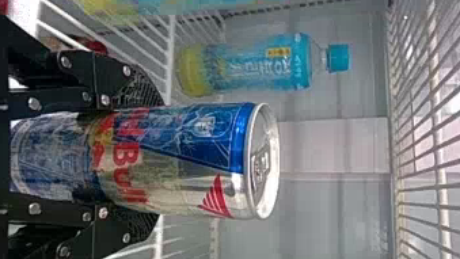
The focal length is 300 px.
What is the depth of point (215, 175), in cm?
11.9
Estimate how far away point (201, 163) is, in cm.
12.0
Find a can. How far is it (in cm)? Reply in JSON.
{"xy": [173, 160], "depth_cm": 12.3}
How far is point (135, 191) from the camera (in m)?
0.13
